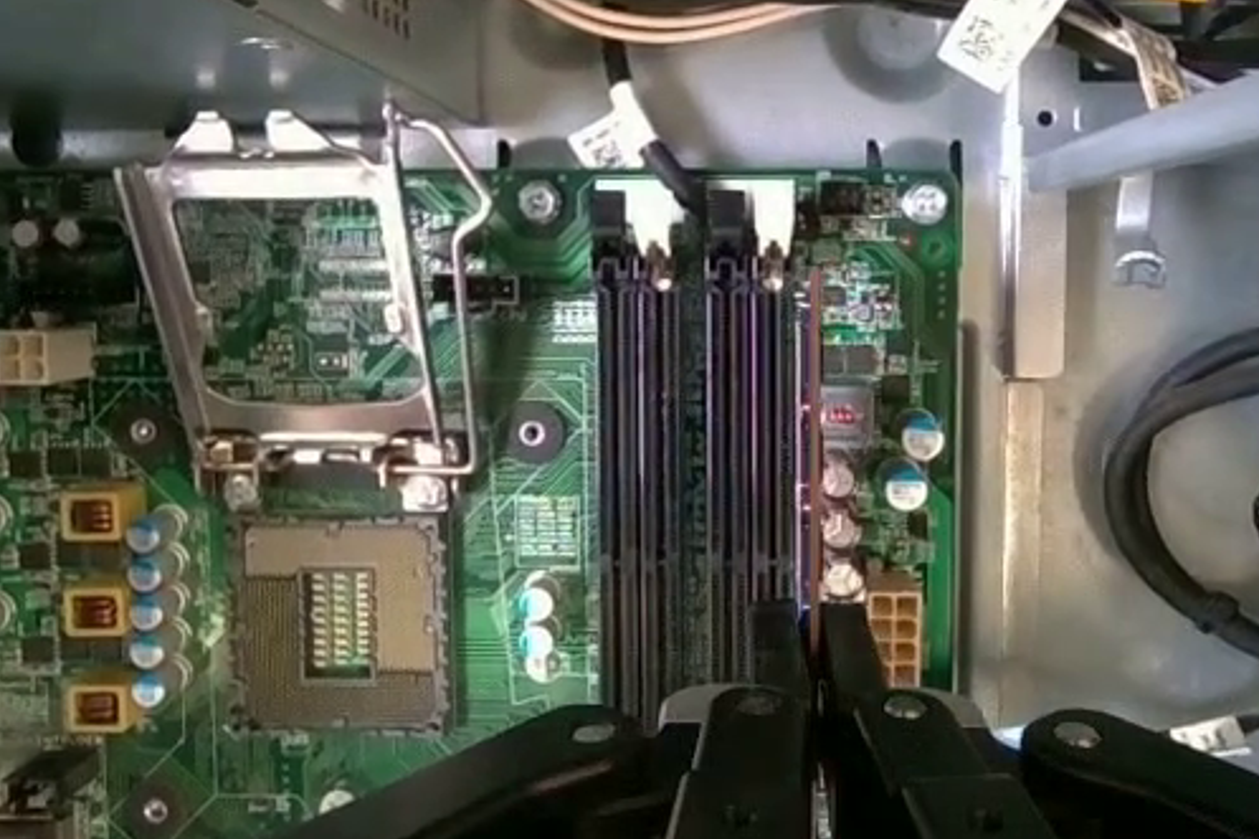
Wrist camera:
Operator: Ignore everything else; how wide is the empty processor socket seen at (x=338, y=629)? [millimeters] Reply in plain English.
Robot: To fit around the empty processor socket seen at (x=338, y=629), the fingers should spread 41 millimeters.
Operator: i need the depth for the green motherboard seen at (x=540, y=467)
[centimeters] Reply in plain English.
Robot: Measured from the camera, the green motherboard seen at (x=540, y=467) is 19.1 centimeters away.
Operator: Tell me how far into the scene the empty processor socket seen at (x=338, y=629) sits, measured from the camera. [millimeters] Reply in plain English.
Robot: The empty processor socket seen at (x=338, y=629) is at a depth of 192 millimeters.
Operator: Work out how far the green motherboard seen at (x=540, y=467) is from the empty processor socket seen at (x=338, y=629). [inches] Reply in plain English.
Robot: The Euclidean distance from the green motherboard seen at (x=540, y=467) to the empty processor socket seen at (x=338, y=629) measures 2.0 inches.
